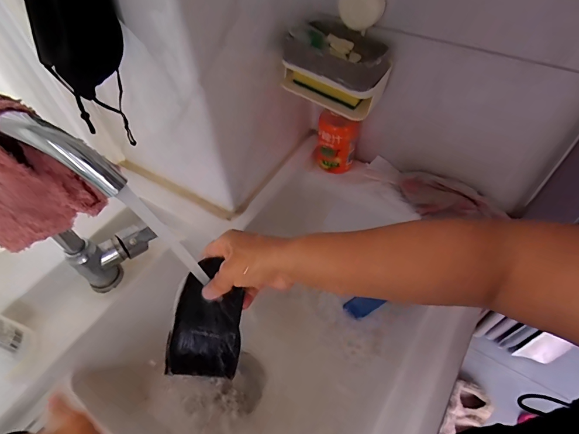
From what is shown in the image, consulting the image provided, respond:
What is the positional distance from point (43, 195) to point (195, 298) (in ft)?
0.592

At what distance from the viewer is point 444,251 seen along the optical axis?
0.306 metres

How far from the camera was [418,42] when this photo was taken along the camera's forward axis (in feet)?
1.513

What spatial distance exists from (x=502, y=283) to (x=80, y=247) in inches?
19.37

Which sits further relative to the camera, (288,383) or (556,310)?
(288,383)

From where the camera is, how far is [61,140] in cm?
27.3

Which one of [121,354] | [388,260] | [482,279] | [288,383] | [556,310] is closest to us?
[556,310]

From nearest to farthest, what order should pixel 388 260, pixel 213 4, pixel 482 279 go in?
pixel 482 279
pixel 388 260
pixel 213 4

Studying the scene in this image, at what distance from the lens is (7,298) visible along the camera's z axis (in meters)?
0.542

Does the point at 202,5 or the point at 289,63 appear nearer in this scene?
the point at 202,5

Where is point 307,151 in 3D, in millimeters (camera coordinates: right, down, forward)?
(33, -119, 636)

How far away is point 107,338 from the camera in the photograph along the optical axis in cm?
49.0

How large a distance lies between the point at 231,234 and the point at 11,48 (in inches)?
14.03

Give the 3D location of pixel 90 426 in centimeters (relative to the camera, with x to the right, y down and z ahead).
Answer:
(-19.5, 20.5, 34.2)

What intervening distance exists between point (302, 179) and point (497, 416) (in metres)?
1.187

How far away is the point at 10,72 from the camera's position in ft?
1.468

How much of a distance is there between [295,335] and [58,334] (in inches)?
14.69

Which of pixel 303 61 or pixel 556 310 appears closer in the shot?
pixel 556 310

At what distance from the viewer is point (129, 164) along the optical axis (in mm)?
641

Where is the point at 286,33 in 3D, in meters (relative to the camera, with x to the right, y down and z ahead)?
(-0.004, -0.230, 0.436)

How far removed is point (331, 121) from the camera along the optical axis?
55.2 cm

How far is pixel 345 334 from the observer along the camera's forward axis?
63.6 centimetres

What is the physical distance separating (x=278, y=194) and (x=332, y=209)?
0.348ft
